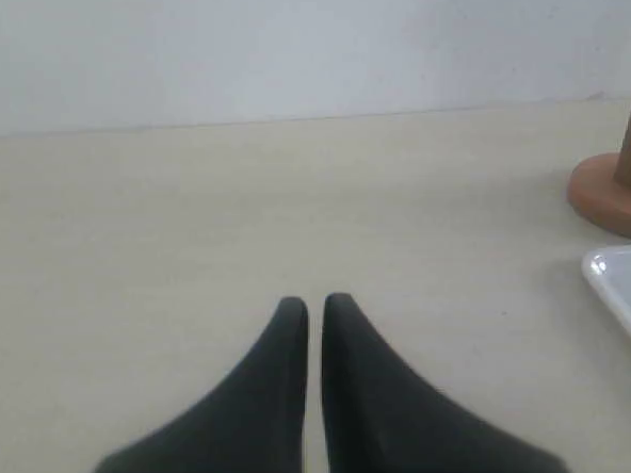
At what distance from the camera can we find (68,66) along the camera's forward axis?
627 millimetres

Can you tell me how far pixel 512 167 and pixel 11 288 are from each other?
0.471 metres

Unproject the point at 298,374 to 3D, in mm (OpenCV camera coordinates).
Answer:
(-3, 21, 82)

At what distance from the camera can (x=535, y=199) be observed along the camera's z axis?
48.5cm

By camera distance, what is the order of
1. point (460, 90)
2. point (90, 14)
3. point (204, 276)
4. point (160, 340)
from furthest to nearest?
point (460, 90), point (90, 14), point (204, 276), point (160, 340)

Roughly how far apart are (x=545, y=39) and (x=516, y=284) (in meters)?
0.383

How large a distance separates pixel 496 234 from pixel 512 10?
31.8 cm

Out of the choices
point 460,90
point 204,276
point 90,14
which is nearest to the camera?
point 204,276

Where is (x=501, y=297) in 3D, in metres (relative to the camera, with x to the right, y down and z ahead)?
(0.133, 0.044, 0.380)

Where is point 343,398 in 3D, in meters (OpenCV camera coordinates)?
(0.004, 0.024, 0.079)

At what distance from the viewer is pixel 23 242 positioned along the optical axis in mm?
477

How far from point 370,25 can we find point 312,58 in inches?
3.05

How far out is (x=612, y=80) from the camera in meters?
0.660

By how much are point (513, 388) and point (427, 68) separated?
1.454 feet

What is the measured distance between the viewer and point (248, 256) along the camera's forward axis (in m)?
0.439

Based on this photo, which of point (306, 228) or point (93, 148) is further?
point (93, 148)

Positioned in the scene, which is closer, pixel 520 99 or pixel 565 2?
pixel 565 2

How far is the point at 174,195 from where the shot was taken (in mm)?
530

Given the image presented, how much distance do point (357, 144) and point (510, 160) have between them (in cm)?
16.7

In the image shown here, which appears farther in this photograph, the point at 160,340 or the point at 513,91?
the point at 513,91

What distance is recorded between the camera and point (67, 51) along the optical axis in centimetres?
61.7

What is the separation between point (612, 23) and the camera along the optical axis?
2.032 ft

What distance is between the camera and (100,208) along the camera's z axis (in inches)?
20.42
